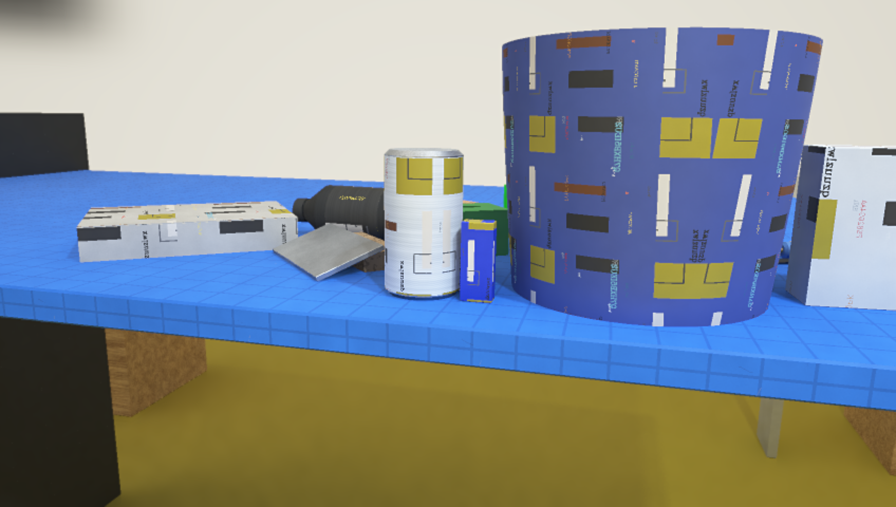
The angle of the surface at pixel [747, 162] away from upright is 4°.
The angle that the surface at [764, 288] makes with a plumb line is 6°.
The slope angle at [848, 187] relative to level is 90°.
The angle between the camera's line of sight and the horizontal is 12°.
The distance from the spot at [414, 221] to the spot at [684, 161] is 0.206 m.
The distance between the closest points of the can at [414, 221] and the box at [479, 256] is 0.005 m.
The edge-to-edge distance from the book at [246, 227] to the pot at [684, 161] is 0.260 m.
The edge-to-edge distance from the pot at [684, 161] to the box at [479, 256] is 0.019 m.
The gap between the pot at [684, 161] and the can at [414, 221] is 0.037 m.
